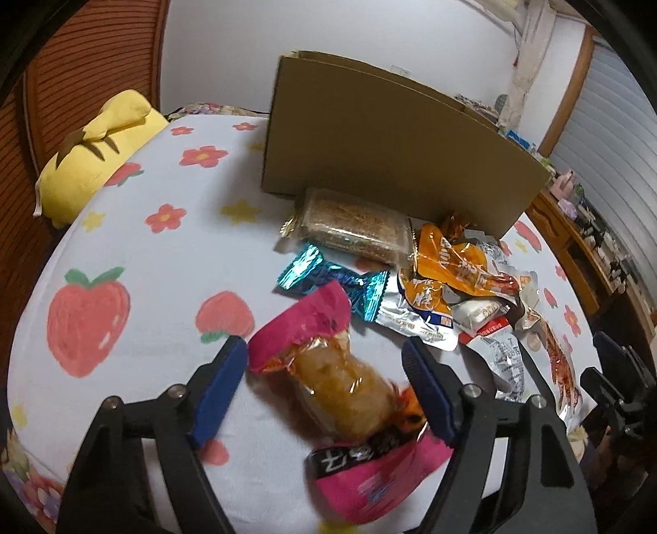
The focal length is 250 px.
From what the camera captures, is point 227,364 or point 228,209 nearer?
point 227,364

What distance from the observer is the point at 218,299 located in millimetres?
143

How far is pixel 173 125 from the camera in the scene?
0.279 m

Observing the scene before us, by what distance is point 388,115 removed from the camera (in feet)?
0.522

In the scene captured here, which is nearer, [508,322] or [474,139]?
[474,139]

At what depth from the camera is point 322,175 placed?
206 millimetres

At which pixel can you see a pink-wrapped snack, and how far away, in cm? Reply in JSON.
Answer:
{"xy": [341, 386], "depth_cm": 9.3}

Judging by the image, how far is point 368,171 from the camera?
0.667 ft

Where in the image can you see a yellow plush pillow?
[98,152]

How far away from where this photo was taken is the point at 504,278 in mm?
203

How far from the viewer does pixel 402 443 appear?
0.087m

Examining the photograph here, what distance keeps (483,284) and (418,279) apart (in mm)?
70

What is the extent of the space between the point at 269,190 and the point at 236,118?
22.6 centimetres

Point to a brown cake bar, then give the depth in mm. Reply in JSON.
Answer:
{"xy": [353, 226], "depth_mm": 184}

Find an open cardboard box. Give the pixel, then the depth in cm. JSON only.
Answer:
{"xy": [390, 136], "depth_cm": 17.4}

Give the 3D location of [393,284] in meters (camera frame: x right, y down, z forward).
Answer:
(0.050, 0.008, 0.184)

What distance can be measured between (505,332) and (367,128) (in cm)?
20.1

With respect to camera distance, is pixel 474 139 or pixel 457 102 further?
pixel 457 102

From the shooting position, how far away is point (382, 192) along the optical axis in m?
0.223

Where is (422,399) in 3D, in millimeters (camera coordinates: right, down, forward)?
(36, 47, 81)

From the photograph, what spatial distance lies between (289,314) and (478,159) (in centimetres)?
21.5

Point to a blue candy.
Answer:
[343,276]
